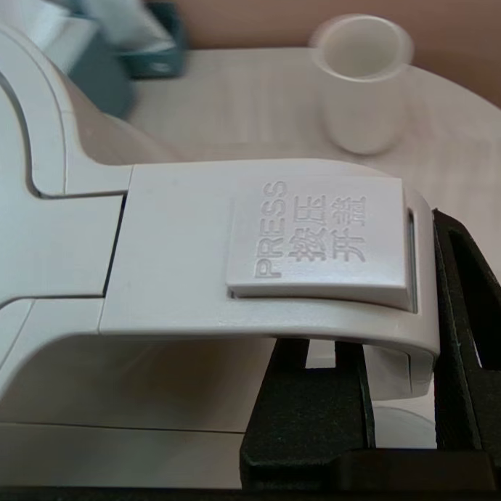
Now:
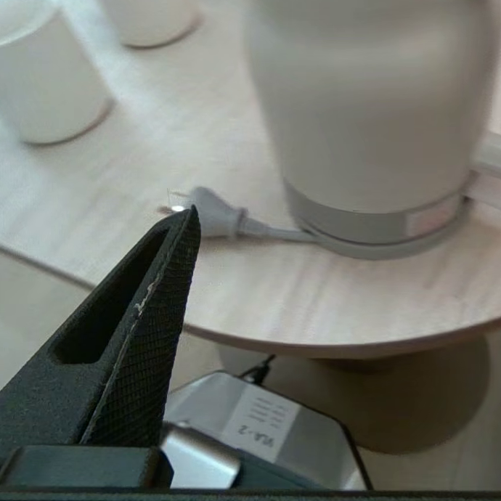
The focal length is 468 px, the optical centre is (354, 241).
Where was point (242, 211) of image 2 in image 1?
out of view
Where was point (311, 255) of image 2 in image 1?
out of view
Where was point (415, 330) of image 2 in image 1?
out of view
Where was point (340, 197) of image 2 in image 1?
out of view
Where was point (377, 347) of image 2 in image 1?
out of view
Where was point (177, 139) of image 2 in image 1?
out of view
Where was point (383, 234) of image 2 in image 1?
out of view
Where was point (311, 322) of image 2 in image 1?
out of view
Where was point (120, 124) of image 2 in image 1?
out of view
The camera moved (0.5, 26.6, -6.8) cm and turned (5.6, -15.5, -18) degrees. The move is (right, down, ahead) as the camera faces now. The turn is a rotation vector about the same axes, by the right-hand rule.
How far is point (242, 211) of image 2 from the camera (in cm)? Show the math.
Match in image 1: out of view, so can't triangulate
Depth ~ 32.0 cm
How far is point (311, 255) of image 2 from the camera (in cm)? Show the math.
Match in image 1: out of view, so can't triangulate
Depth ~ 31.7 cm
